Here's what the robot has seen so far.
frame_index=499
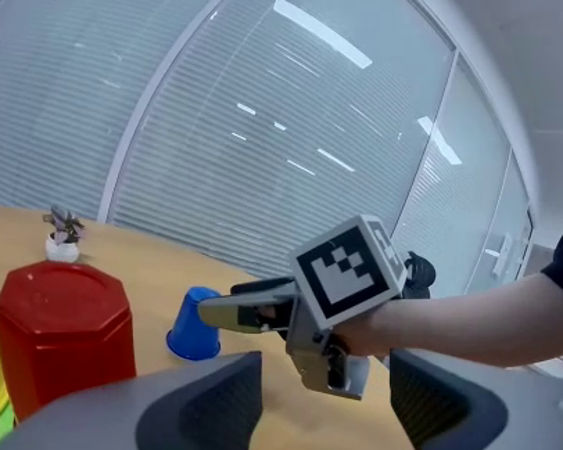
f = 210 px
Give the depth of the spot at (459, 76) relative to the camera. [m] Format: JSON {"result_m": 0.897}
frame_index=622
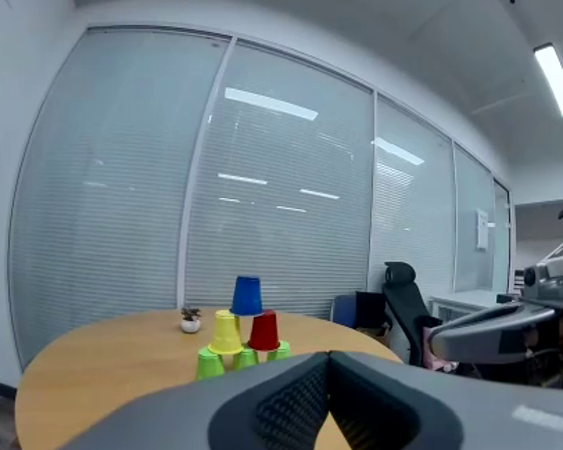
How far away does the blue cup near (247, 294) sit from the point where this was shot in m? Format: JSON {"result_m": 0.413}
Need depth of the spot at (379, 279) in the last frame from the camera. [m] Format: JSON {"result_m": 1.263}
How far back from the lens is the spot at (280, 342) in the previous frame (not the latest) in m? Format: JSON {"result_m": 0.331}
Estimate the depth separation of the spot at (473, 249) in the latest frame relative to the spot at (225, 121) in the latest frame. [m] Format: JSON {"result_m": 0.518}
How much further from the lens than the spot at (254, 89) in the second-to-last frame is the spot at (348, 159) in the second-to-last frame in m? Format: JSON {"result_m": 0.120}
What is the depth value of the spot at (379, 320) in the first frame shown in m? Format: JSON {"result_m": 0.149}
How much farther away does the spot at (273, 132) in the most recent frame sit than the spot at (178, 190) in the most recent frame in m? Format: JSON {"result_m": 0.176}
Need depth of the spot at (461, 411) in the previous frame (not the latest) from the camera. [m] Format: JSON {"result_m": 0.030}
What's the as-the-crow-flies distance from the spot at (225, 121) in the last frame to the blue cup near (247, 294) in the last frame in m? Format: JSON {"result_m": 1.049}
